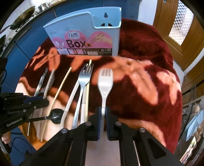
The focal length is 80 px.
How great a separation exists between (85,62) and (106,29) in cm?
8.8

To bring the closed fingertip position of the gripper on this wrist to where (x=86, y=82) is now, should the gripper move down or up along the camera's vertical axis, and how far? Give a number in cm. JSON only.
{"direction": "up", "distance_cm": 4.8}

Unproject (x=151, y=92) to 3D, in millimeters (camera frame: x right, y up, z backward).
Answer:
(94, -7, -129)

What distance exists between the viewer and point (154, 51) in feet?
0.563

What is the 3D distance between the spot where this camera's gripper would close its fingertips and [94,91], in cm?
3.7

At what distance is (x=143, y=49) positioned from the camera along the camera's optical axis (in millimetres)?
182

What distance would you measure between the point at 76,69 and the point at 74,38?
0.073 metres

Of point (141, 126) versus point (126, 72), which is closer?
point (141, 126)

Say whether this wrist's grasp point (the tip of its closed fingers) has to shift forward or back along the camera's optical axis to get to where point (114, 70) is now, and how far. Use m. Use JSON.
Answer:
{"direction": "forward", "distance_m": 0.025}

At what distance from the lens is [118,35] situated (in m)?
0.131

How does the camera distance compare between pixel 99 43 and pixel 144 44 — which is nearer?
pixel 99 43

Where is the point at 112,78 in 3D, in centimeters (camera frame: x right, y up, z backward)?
(1.8, 1.9, -13.8)

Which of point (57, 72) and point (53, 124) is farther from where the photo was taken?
point (57, 72)

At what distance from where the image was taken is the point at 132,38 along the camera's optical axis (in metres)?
0.196

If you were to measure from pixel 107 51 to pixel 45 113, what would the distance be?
7.83 inches

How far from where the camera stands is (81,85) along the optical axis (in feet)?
0.466

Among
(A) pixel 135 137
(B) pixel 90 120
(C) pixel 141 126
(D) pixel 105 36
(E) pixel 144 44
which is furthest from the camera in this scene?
(E) pixel 144 44

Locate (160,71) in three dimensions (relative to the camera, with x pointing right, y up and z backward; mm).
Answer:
(136, 40, -141)

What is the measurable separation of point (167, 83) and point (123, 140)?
0.159 meters

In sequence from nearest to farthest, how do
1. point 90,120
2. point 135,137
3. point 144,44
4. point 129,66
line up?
1. point 135,137
2. point 90,120
3. point 129,66
4. point 144,44

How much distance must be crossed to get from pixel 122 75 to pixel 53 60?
203 mm

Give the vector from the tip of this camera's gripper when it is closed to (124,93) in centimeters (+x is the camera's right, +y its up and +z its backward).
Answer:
(3.8, 2.8, -0.5)

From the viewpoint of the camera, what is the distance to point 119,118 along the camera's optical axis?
11.9cm

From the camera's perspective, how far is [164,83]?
5.16 inches

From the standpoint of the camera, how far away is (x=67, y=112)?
12.5cm

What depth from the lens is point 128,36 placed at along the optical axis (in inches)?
7.92

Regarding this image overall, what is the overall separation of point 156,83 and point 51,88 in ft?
0.759
